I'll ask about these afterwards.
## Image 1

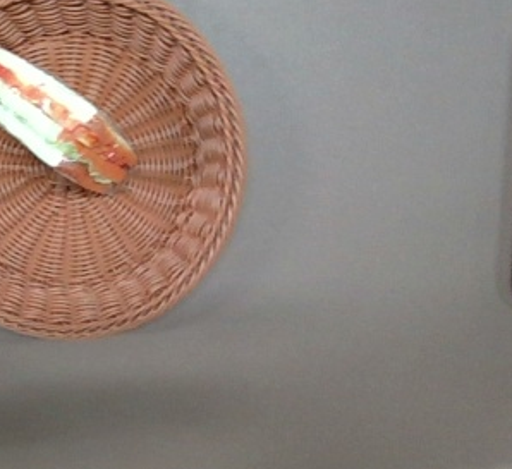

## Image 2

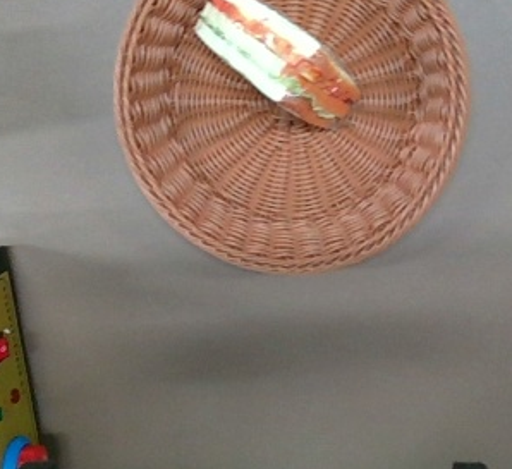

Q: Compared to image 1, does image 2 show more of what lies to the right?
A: no
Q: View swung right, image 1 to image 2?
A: no
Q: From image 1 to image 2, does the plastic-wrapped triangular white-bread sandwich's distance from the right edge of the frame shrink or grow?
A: shrink
